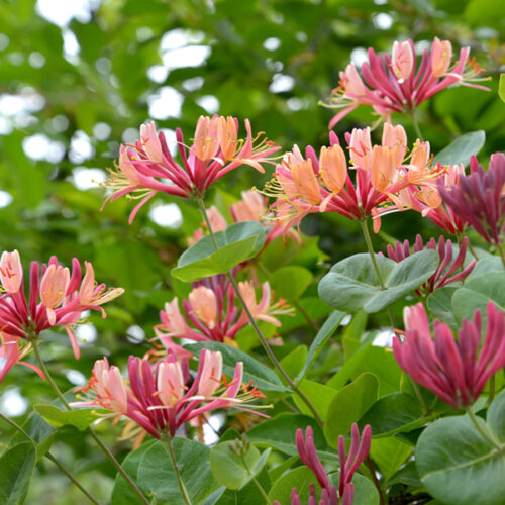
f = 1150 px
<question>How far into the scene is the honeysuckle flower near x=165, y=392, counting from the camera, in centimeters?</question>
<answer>Approximately 54.2 centimeters.</answer>
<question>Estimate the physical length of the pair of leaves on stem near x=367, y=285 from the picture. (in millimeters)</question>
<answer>Approximately 60 millimeters.</answer>
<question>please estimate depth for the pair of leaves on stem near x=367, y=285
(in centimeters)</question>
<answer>Approximately 57.5 centimeters.</answer>
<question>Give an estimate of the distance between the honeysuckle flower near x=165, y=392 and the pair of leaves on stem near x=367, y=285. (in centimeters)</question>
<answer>Approximately 11.5 centimeters.</answer>
